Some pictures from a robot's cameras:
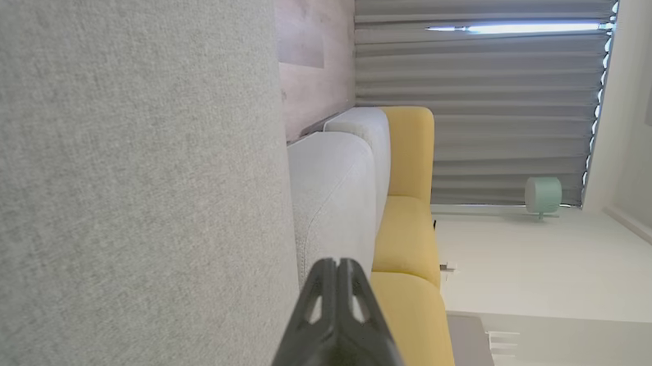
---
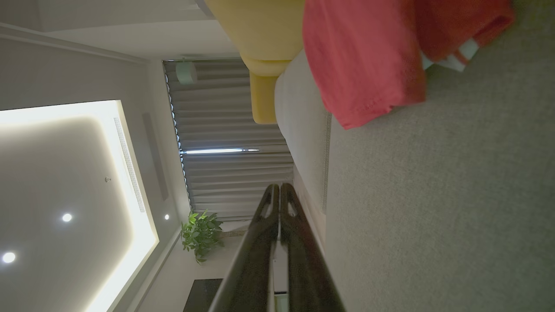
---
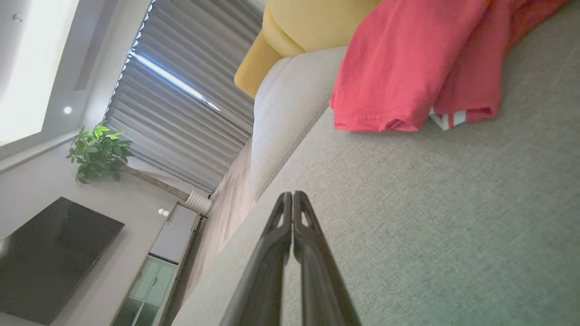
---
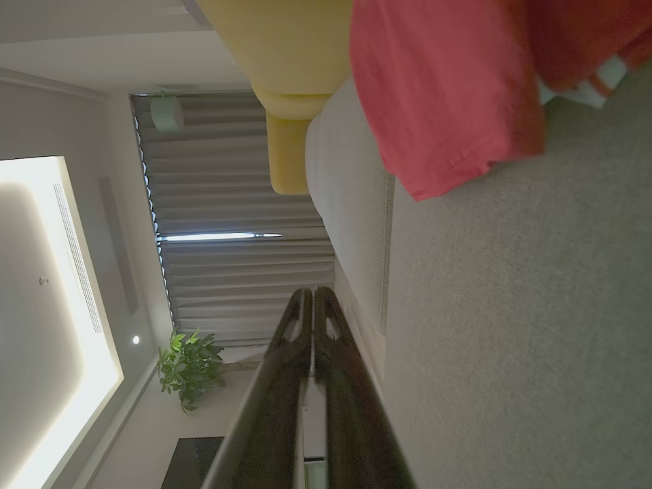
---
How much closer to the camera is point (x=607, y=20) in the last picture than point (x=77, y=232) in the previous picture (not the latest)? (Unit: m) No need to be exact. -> 2.0
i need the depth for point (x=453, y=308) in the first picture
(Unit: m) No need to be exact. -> 2.0
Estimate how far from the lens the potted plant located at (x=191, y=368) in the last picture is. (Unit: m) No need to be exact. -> 3.2
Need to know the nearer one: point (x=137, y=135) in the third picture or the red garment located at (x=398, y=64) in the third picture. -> red garment located at (x=398, y=64) in the third picture
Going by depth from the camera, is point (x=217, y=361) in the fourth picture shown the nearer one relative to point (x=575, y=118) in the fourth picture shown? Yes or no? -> no
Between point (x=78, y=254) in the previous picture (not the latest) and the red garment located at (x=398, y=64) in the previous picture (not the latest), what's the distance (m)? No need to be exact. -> 2.9
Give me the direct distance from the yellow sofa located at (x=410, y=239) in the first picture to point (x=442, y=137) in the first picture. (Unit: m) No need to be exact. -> 1.8
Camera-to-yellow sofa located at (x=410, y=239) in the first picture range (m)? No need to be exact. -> 2.0
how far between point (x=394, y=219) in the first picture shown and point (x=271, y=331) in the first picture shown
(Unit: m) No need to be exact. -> 2.1
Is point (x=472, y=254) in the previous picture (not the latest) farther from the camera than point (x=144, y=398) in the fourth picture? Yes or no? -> no
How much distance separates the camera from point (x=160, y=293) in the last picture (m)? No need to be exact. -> 3.8
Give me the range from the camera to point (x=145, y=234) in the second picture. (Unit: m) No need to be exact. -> 3.3
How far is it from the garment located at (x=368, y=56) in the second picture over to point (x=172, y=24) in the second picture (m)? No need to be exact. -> 1.9
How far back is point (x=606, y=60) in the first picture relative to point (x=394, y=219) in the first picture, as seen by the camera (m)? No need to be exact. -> 0.9
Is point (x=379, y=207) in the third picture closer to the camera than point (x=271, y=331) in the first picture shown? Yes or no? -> yes
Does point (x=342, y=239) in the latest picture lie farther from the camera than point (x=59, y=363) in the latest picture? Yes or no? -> no
